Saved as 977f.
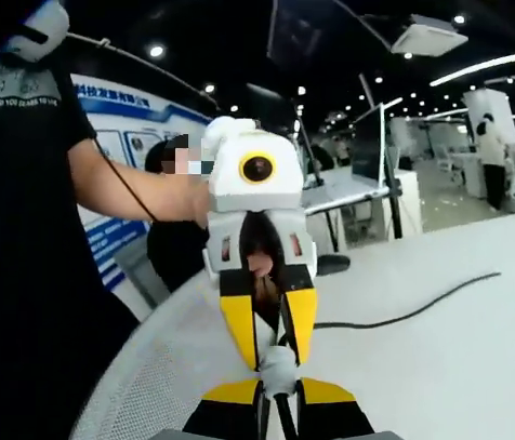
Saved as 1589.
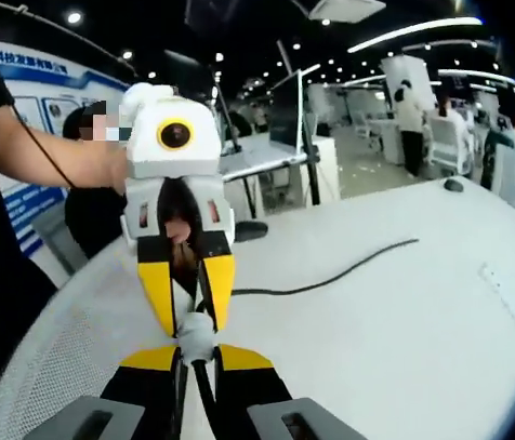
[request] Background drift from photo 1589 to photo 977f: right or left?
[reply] Right.
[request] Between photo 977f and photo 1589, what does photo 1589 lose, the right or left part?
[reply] Left.
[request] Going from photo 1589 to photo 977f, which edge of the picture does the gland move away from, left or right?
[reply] Left.
